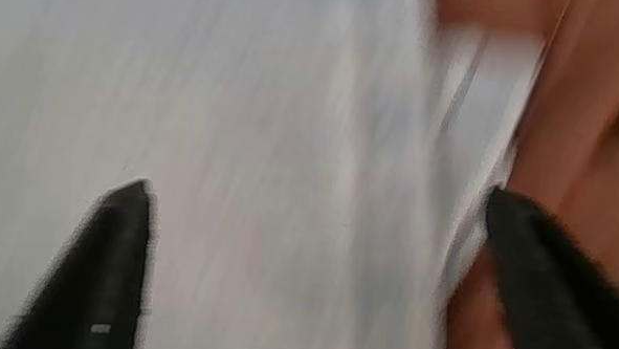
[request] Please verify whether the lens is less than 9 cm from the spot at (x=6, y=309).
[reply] no
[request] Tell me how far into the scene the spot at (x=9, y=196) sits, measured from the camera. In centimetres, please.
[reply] 16.8 cm
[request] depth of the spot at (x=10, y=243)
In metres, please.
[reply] 0.169 m
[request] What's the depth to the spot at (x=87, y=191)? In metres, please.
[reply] 0.170 m
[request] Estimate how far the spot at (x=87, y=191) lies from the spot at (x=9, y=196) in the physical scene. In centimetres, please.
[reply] 2.0 cm
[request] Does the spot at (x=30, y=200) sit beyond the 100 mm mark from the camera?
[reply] yes
